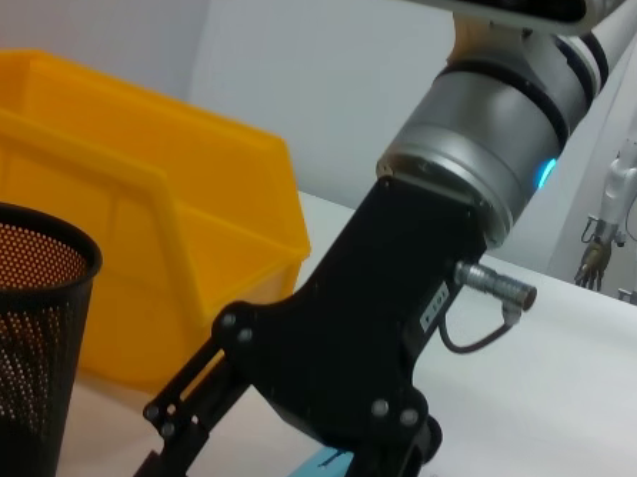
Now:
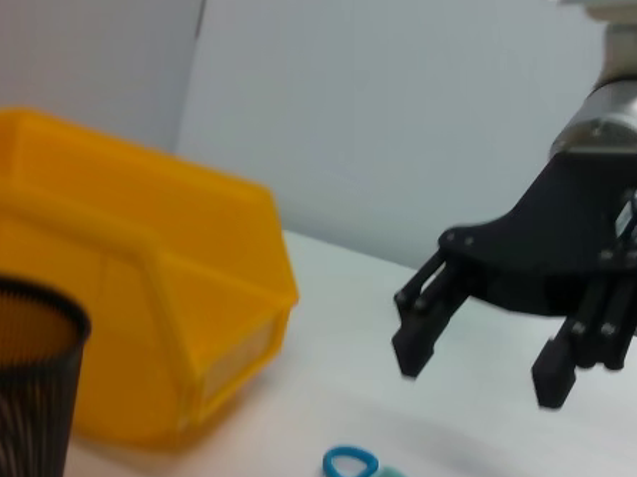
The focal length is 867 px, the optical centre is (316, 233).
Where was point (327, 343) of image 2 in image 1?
hidden
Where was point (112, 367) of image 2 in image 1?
[119, 308]
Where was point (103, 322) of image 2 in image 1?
[114, 262]
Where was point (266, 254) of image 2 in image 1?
[278, 205]
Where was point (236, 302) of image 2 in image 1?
[246, 251]
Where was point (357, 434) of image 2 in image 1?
hidden
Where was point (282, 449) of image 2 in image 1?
hidden
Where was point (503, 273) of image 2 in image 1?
moved
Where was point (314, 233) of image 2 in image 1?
[325, 194]
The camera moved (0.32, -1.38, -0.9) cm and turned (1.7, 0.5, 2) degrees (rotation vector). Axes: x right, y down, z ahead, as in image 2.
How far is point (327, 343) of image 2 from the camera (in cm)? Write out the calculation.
Same point in image 1: hidden, so can't triangulate
Estimated depth ≈ 63.7 cm
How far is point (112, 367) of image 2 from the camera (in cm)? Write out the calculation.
Same point in image 1: (119, 308)
Lens distortion: small
Without the rotation = (119, 308) rotated by (-1.7, -0.5, -2) degrees = (114, 341)
Shift in y = 341 - 367 = -26 px
Pixels from centre = 341 - 233 = 108 px
Depth = (focal length * move down - pixels from centre * move ahead) / shift = (867 * (-1.38) - 108 * (-0.9)) / (-26) = (-1196.46 - (-97.2)) / (-26) = -1099.26 / (-26) = 42.3 cm
